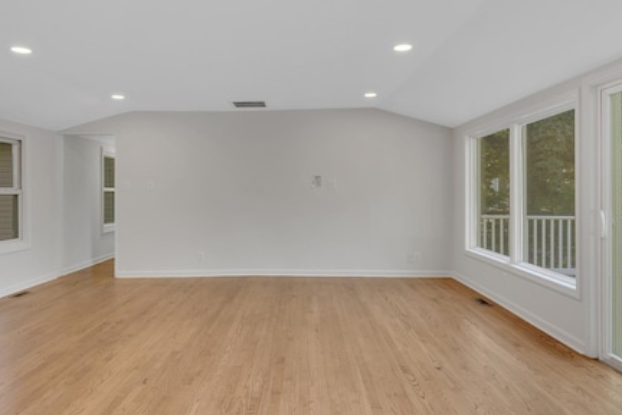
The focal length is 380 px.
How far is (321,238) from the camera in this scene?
5.61 meters

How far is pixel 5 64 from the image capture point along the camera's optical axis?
3.07 meters

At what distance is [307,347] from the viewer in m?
3.07

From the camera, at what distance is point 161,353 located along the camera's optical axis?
9.56 ft

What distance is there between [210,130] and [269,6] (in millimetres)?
3392

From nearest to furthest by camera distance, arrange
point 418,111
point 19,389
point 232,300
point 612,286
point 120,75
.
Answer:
point 19,389 < point 612,286 < point 120,75 < point 232,300 < point 418,111

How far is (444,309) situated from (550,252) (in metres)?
1.20

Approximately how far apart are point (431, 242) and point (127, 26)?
467 centimetres

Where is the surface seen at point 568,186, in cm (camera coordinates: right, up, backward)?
(225, 19, -345)

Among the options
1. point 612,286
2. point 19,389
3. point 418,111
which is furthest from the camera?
point 418,111

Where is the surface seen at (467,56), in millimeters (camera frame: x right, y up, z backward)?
(1278, 1249, -3134)

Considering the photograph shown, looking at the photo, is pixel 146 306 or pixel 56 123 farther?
pixel 56 123

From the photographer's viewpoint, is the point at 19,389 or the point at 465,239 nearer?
the point at 19,389

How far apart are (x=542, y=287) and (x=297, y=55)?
3.01m

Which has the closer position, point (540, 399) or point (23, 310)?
point (540, 399)

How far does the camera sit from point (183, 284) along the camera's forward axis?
5.11 meters

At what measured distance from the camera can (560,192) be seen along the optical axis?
3601mm

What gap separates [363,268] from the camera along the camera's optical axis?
5.62 metres

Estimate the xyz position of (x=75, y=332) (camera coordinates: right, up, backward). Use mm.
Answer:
(-2115, -1106, -3327)

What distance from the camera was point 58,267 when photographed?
17.8 ft

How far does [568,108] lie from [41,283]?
643 cm

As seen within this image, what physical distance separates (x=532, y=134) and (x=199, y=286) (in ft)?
14.2

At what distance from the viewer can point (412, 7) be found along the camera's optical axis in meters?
2.38
